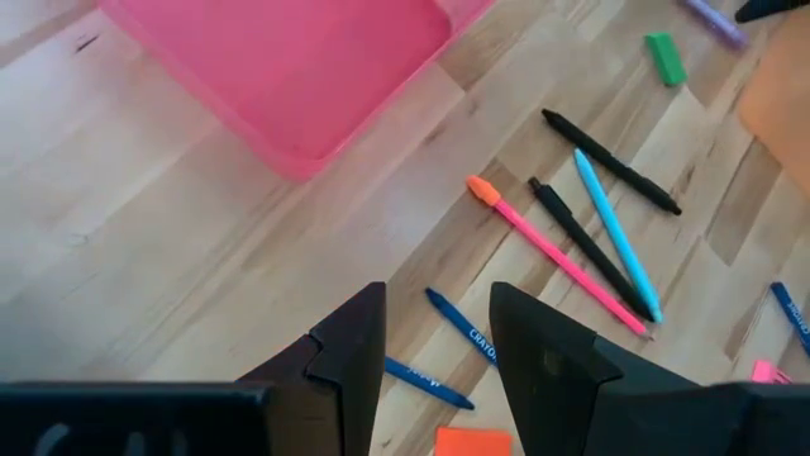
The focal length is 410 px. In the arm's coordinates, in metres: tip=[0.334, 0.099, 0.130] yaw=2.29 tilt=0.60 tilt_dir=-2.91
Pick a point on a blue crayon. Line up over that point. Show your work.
Blue crayon: at (446, 308)
Going straight down, the gripper lands at: (351, 304)
Offset right in the picture ≈ 0.060 m
Offset up in the picture ≈ -0.002 m
Picture right, in the arm's axes = (cos(yaw), sin(yaw)) = (cos(2.29), sin(2.29)) = (-0.659, 0.752)
Picture up, in the arm's axes = (-sin(yaw), cos(yaw)) = (-0.752, -0.659)
Move = offset right × picture right + offset up × picture up = 0.060 × (-0.659, 0.752) + (-0.002) × (-0.752, -0.659) = (-0.038, 0.046) m
New position = tip + move = (0.334, 0.099) + (-0.038, 0.046) = (0.296, 0.145) m
Distance to move = √((-0.038)² + 0.046²) = 0.060 m
Lined up before the move (within 0.02 m)? 0.060 ≥ 0.02, so no
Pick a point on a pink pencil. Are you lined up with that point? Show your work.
Pink pencil: at (482, 189)
Going straight down, the gripper lands at: (351, 304)
Offset right in the picture ≈ 0.086 m
Offset up in the picture ≈ 0.076 m
Picture right, in the arm's axes = (cos(yaw), sin(yaw)) = (cos(2.29), sin(2.29)) = (-0.659, 0.752)
Picture up, in the arm's axes = (-sin(yaw), cos(yaw)) = (-0.752, -0.659)
Move = offset right × picture right + offset up × picture up = 0.086 × (-0.659, 0.752) + 0.076 × (-0.752, -0.659) = (-0.114, 0.015) m
New position = tip + move = (0.334, 0.099) + (-0.114, 0.015) = (0.220, 0.114) m
Distance to move = √((-0.114)² + 0.015²) = 0.115 m
Lined up (within 0.02 m)? 0.115 ≥ 0.02, so no
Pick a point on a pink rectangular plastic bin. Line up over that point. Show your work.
Pink rectangular plastic bin: at (296, 65)
Going straight down, the gripper lands at: (351, 304)
Offset right in the picture ≈ -0.039 m
Offset up in the picture ≈ 0.146 m
Picture right, in the arm's axes = (cos(yaw), sin(yaw)) = (cos(2.29), sin(2.29)) = (-0.659, 0.752)
Picture up, in the arm's axes = (-sin(yaw), cos(yaw)) = (-0.752, -0.659)
Move = offset right × picture right + offset up × picture up = -0.039 × (-0.659, 0.752) + 0.146 × (-0.752, -0.659) = (-0.084, -0.126) m
New position = tip + move = (0.334, 0.099) + (-0.084, -0.126) = (0.250, -0.027) m
Distance to move = √((-0.084)² + (-0.126)²) = 0.151 m
Lined up before the move (within 0.02 m)? 0.151 ≥ 0.02, so no
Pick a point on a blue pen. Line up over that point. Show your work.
Blue pen: at (628, 257)
Going straight down, the gripper lands at: (351, 304)
Offset right in the picture ≈ 0.210 m
Offset up in the picture ≈ 0.034 m
Picture right, in the arm's axes = (cos(yaw), sin(yaw)) = (cos(2.29), sin(2.29)) = (-0.659, 0.752)
Picture up, in the arm's axes = (-sin(yaw), cos(yaw)) = (-0.752, -0.659)
Move = offset right × picture right + offset up × picture up = 0.210 × (-0.659, 0.752) + 0.034 × (-0.752, -0.659) = (-0.164, 0.136) m
New position = tip + move = (0.334, 0.099) + (-0.164, 0.136) = (0.170, 0.235) m
Distance to move = √((-0.164)² + 0.136²) = 0.213 m
Lined up before the move (within 0.02 m)? 0.213 ≥ 0.02, so no
